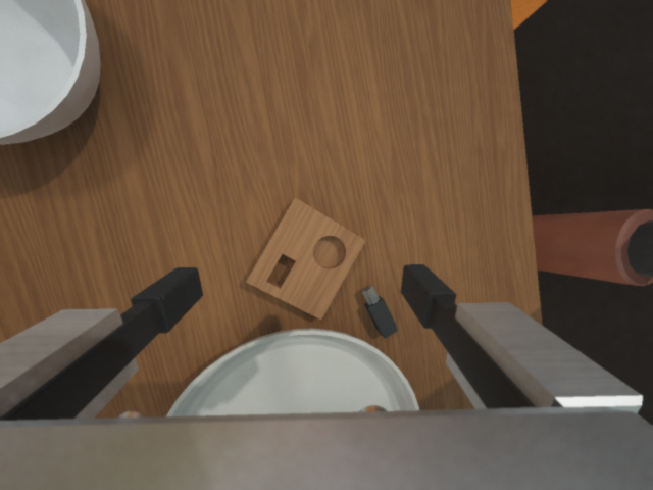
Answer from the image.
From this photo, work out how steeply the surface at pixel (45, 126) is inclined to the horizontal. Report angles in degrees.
72

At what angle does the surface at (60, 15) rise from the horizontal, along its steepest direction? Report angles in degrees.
40

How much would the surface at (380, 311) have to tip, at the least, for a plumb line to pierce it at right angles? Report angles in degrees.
0

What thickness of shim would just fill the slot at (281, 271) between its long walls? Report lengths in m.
0.013

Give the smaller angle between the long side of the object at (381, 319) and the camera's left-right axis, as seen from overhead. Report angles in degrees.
63

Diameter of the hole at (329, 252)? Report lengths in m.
0.030

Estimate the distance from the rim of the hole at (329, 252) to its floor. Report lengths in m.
0.009

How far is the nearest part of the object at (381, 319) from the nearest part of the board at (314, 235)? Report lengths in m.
0.023

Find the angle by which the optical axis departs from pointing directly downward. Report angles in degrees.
11

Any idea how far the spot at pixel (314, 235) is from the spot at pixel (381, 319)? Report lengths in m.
0.101

